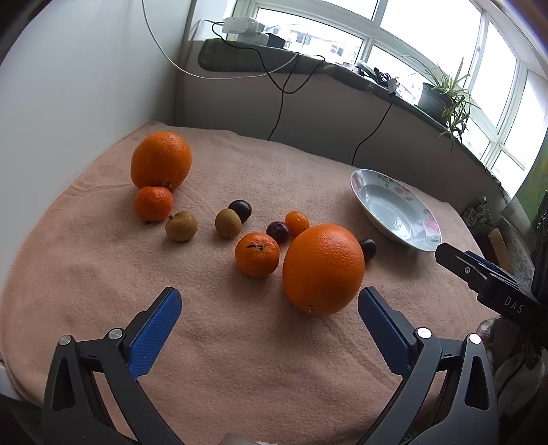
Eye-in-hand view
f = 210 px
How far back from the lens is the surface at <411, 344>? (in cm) About 5.7 cm
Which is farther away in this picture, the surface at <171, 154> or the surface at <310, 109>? The surface at <310, 109>
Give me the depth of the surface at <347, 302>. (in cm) About 13.7 cm
